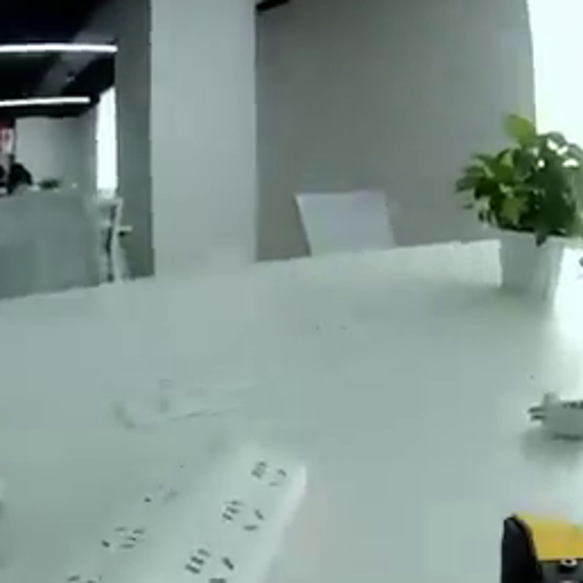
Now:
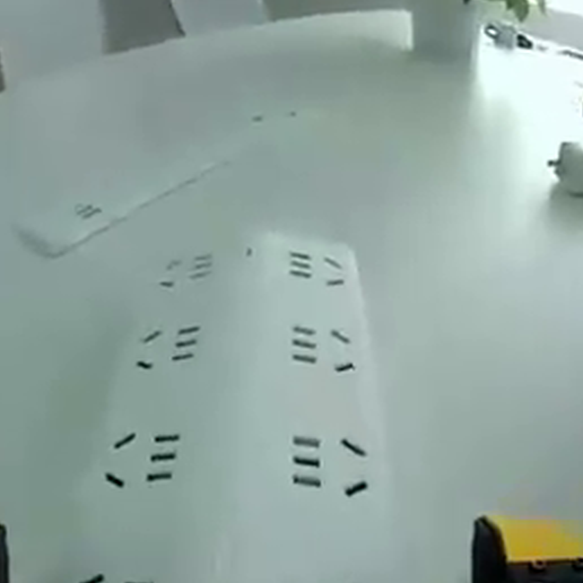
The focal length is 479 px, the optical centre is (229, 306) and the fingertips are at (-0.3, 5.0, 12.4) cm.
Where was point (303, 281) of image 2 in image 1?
[255, 480]
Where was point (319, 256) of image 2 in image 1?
[275, 466]
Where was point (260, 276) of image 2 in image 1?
[228, 472]
